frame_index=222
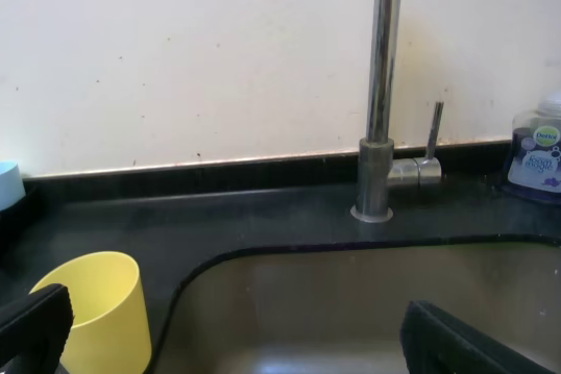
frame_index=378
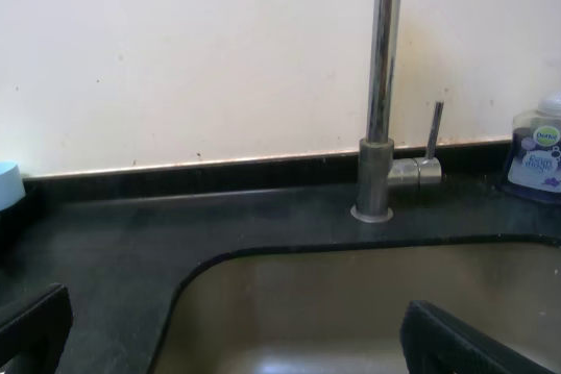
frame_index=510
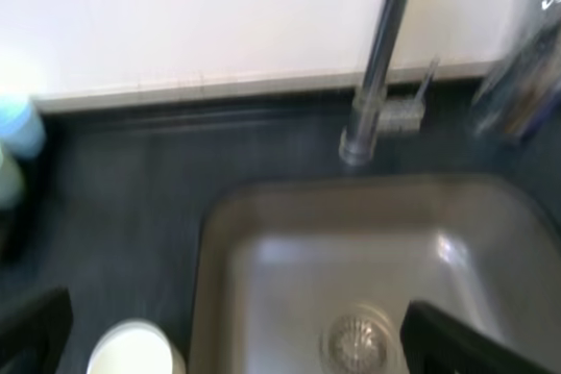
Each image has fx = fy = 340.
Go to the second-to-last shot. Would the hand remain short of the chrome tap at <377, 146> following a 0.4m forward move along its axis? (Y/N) N
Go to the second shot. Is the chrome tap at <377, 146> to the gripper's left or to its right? right
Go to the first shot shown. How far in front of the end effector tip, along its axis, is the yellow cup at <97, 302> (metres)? ~0.129m
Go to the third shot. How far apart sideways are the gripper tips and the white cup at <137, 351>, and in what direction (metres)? left: 0.082m
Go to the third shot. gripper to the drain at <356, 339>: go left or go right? right
